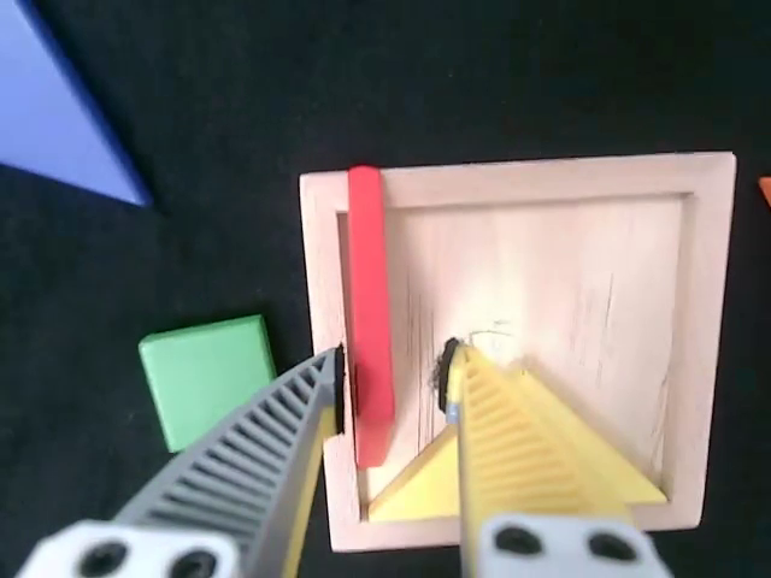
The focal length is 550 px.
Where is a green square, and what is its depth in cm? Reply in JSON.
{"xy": [206, 377], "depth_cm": 15.4}
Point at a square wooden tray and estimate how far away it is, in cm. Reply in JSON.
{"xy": [713, 351], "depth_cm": 16.5}
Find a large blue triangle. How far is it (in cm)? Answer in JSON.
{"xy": [60, 119], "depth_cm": 14.0}
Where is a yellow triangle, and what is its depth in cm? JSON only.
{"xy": [578, 464], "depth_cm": 9.0}
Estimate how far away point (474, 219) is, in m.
0.154
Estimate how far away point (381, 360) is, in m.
0.156
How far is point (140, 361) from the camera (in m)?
0.160
